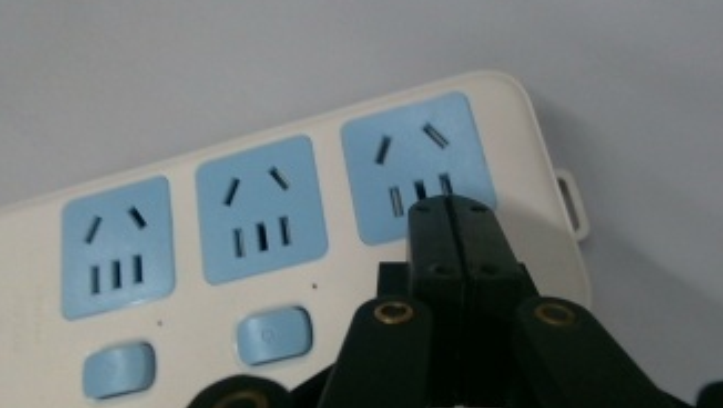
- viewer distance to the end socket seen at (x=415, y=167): 11.8 cm
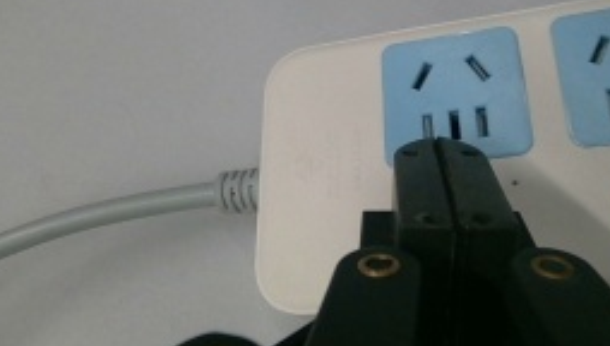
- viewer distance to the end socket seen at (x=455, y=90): 12.0 cm
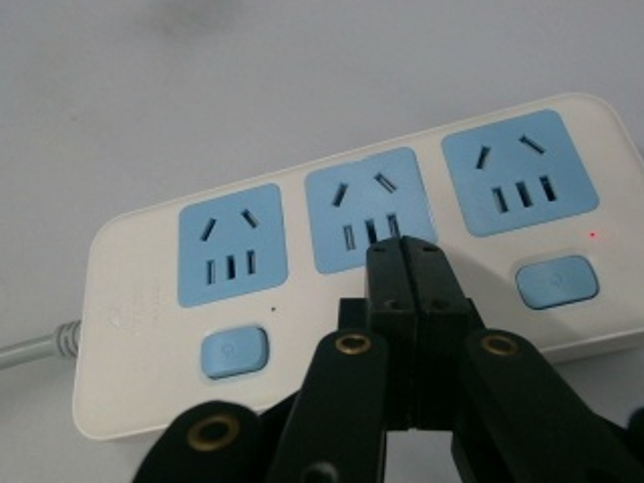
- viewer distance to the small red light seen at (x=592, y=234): 10.2 cm
